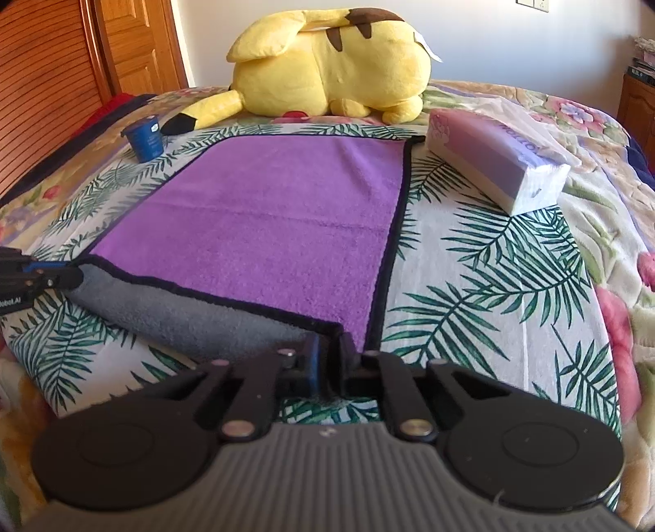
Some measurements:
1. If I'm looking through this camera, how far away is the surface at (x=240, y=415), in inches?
2.3 inches.
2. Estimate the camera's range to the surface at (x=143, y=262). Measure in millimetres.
Around 221 millimetres.
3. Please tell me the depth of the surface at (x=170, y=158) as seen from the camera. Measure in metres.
Its depth is about 0.386 metres.
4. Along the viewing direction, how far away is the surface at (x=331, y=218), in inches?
Depth: 9.4 inches.
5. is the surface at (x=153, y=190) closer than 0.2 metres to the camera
No
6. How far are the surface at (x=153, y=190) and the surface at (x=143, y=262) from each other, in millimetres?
My estimate is 131 millimetres.
